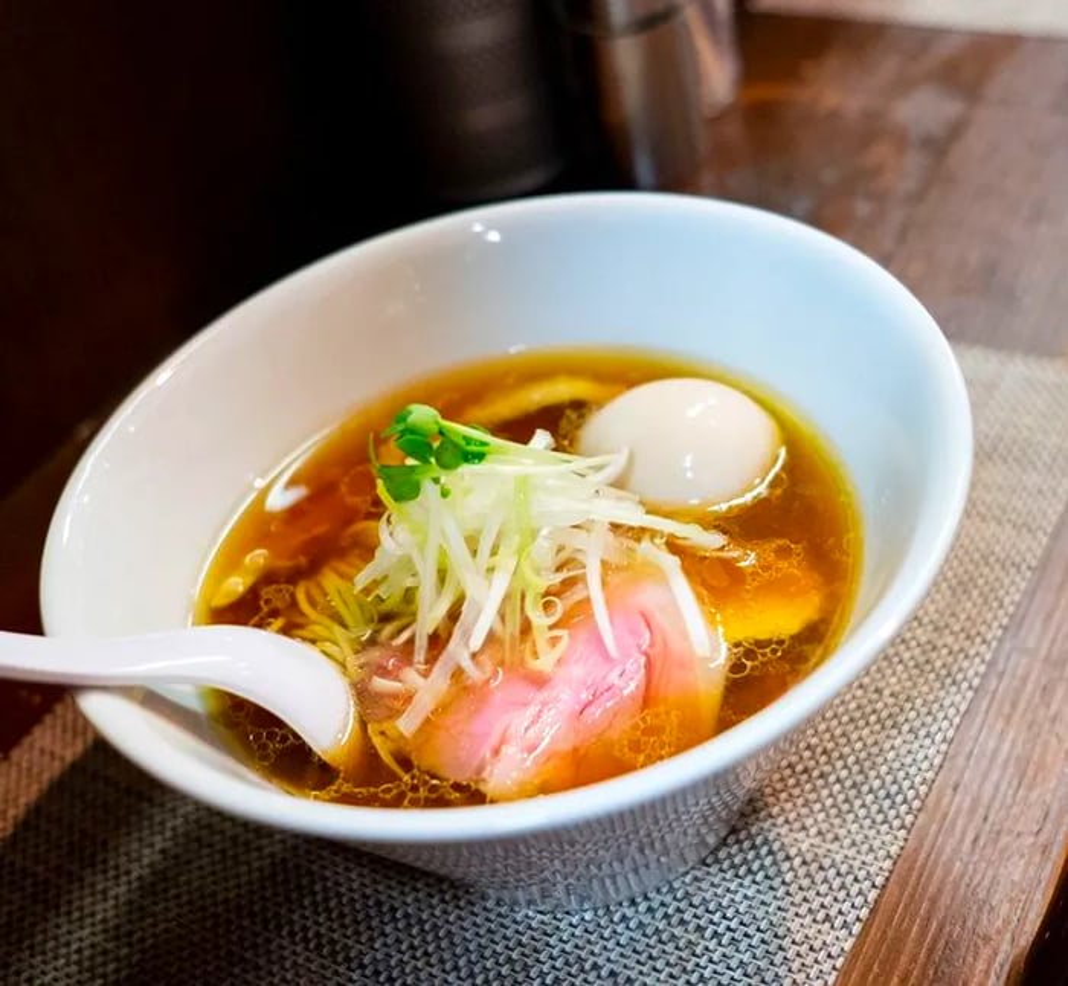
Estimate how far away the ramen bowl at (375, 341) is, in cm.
39.0
